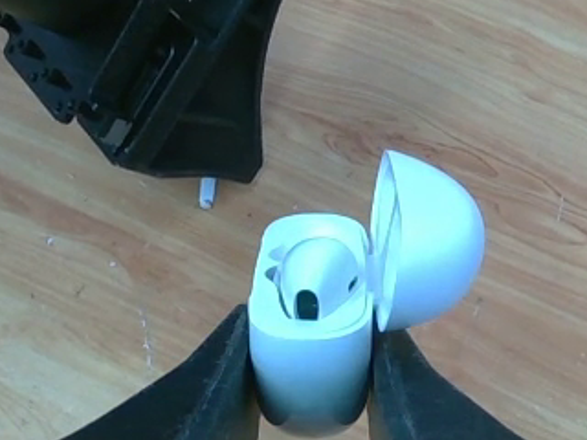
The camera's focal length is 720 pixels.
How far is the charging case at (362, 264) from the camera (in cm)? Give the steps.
Physical size: about 4.6 cm
Opposite edges: (258, 384), (443, 172)
Size in pixels = sqrt((443 - 258)^2 + (384 - 172)^2) = 281 px
Depth = focal length * physical size / size in pixels = 720 * 4.6 / 281 = 11.8 cm
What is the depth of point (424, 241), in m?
0.11
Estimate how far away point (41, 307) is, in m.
0.29
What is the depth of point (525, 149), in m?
0.35
